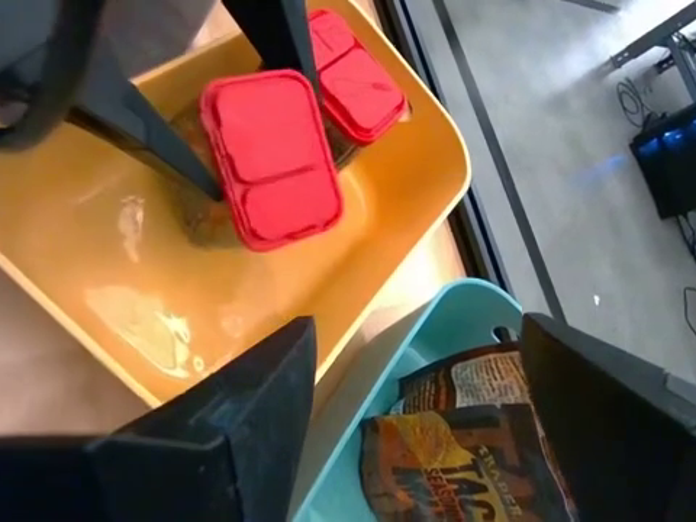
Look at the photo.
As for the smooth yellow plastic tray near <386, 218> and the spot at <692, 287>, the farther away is the spot at <692, 287>.
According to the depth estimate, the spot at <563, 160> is 211 centimeters from the camera.
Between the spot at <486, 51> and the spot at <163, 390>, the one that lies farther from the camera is the spot at <486, 51>.
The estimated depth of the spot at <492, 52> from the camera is 208 centimeters.
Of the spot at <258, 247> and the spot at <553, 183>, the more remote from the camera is the spot at <553, 183>.
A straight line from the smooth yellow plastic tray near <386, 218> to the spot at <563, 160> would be 209 centimeters long.
